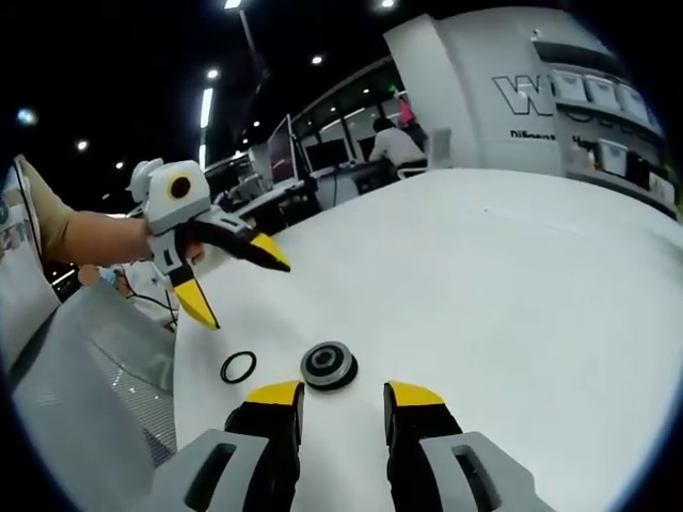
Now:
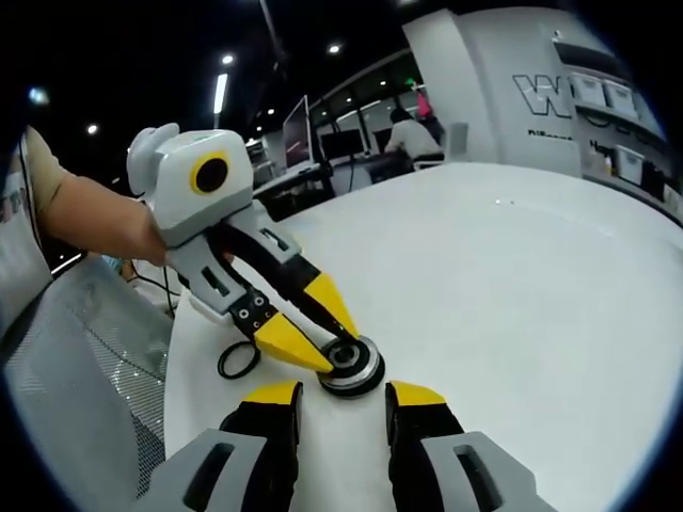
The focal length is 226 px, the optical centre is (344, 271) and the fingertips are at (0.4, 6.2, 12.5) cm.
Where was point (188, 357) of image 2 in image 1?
[192, 366]
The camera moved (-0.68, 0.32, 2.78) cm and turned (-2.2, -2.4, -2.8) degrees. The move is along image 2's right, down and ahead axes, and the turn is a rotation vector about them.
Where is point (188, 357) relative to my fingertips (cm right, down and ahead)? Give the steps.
In image 1: (192, 366)
Lens distortion: too large to triangulate
Estimated depth ≈ 19.1 cm
Right of the camera ≈ -17.1 cm
Down from the camera ≈ 9.5 cm
From the fingertips = (right, down, depth) − fingertips = (-17.1, 9.5, 19.1) − (0.4, 6.2, 12.5) = (-17.5, 3.3, 6.6) cm
Would closing now pinch that exact spot? no
